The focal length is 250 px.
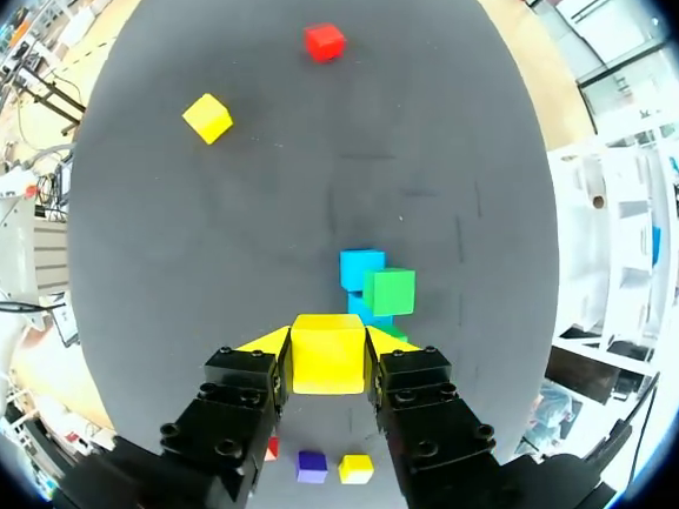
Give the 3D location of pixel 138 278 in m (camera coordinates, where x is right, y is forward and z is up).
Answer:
(-0.196, 0.184, -0.026)

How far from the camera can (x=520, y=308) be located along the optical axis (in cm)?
24.7

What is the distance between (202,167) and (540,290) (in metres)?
0.420

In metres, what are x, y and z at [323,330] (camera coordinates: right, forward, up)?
(-0.007, 0.105, -0.033)

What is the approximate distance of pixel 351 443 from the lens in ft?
0.726

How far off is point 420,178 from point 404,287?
0.385 ft

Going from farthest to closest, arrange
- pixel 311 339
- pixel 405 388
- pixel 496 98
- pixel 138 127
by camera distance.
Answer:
1. pixel 496 98
2. pixel 138 127
3. pixel 311 339
4. pixel 405 388

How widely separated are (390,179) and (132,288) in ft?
0.903

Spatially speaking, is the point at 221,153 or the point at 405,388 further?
the point at 221,153

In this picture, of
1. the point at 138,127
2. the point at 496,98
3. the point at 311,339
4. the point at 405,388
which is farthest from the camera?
the point at 496,98

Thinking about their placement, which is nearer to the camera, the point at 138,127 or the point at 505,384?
the point at 138,127

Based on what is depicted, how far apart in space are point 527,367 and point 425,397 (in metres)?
0.334

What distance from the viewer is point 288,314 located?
0.679ft

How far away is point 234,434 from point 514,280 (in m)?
0.306

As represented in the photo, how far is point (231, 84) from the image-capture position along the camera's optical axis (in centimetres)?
18.9

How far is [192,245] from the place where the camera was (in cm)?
19.2

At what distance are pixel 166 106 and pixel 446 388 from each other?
315 mm

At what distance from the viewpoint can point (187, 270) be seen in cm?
19.2

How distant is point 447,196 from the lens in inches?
8.88

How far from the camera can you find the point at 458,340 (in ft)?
0.767

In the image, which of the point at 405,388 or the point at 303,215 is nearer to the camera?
the point at 405,388

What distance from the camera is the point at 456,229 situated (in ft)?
0.748

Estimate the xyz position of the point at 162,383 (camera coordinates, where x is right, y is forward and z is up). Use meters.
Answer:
(-0.187, 0.189, -0.142)
